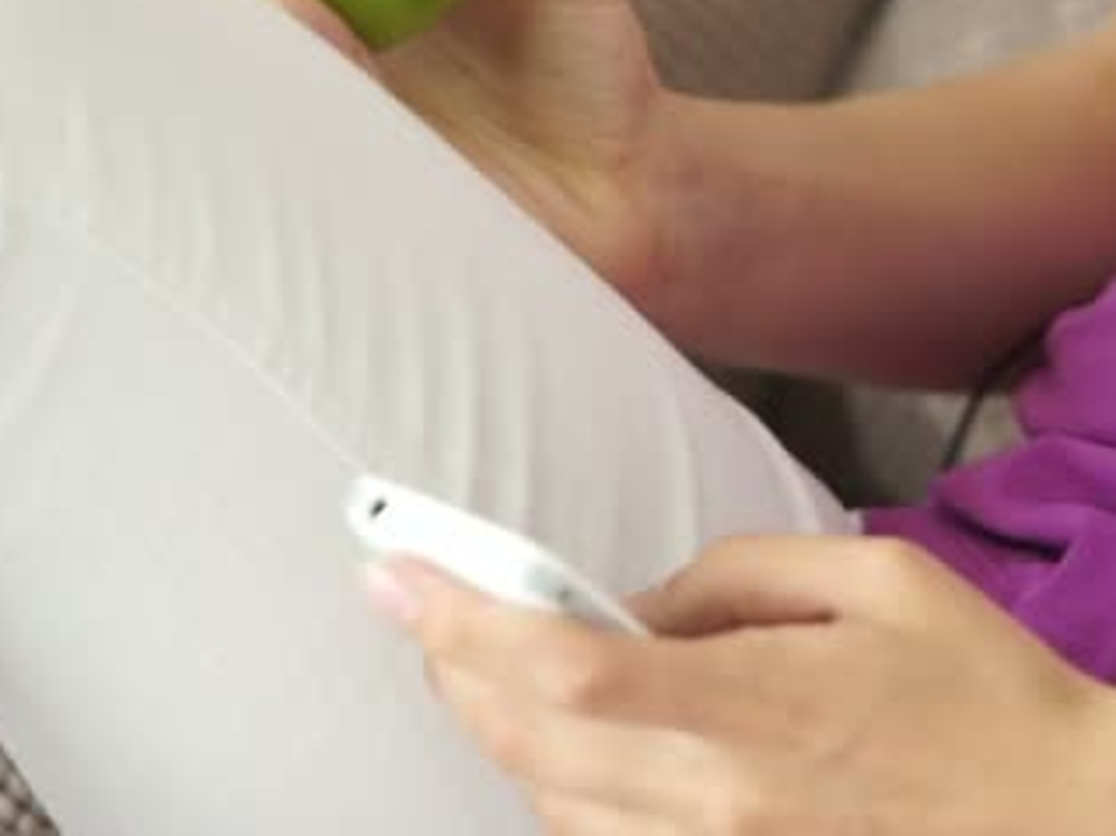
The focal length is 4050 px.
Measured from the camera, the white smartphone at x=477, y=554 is 72 centimeters away.
